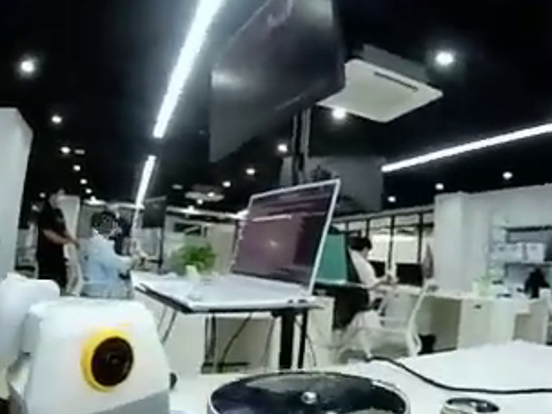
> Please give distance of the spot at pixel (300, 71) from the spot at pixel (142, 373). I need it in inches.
27.9
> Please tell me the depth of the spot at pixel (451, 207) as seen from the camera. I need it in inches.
192.2
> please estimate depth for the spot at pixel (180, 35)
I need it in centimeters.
289.6
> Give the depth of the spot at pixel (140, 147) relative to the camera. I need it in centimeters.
499.3
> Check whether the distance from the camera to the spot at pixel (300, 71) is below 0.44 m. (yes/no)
no
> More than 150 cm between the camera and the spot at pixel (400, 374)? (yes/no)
no
